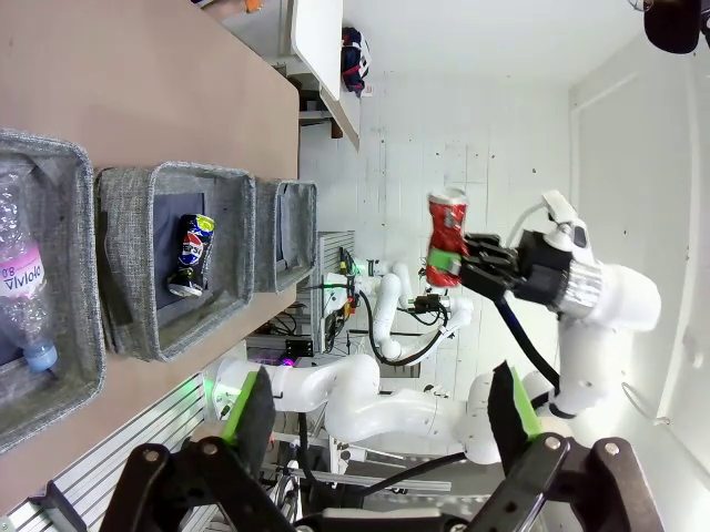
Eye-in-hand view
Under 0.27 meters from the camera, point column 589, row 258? No
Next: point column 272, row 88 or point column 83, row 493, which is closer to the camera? That's point column 83, row 493.
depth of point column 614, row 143 2.33 meters.
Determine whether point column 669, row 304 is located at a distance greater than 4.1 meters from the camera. No
